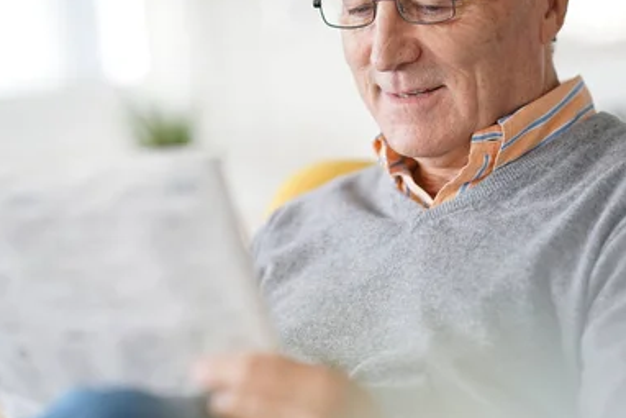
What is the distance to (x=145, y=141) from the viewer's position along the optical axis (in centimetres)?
282

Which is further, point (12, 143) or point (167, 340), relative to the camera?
point (12, 143)

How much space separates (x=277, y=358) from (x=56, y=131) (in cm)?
234

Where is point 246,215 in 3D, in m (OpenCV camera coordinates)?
(-0.15, 0.01, 2.61)

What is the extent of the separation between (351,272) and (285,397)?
458 mm

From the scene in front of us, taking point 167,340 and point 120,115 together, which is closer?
point 167,340

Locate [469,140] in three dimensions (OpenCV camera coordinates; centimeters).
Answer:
(17, -7, 124)

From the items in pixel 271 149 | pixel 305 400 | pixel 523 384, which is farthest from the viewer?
pixel 271 149

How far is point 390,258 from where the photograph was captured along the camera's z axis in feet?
3.92

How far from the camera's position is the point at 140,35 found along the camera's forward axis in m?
2.99

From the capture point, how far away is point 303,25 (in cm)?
267

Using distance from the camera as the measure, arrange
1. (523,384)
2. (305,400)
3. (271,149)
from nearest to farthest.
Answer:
(305,400) < (523,384) < (271,149)

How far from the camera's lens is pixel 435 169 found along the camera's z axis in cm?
130

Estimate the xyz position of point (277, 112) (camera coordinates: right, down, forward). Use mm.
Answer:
(-87, -237, 2798)

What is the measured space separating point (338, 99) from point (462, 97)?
4.67 feet

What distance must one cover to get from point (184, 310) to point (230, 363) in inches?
1.9

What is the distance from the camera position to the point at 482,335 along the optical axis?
1.08m

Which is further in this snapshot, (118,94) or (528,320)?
(118,94)

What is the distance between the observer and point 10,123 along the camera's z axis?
9.90ft

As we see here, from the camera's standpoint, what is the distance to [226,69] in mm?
2889

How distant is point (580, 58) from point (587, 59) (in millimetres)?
13

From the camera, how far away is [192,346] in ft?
2.64

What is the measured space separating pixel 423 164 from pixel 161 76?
1770mm
